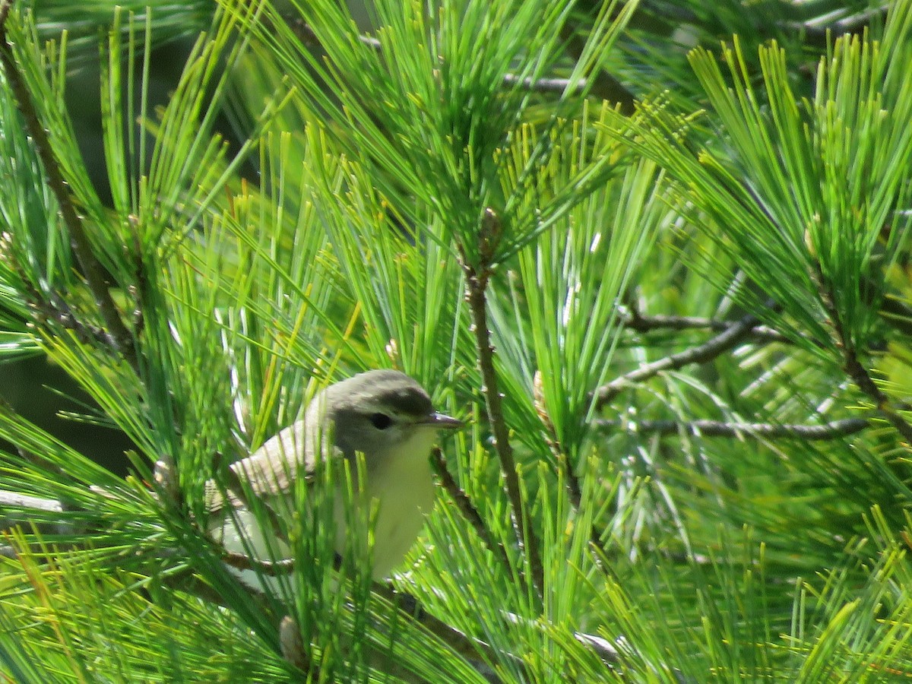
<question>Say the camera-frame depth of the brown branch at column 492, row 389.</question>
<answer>39.9cm</answer>
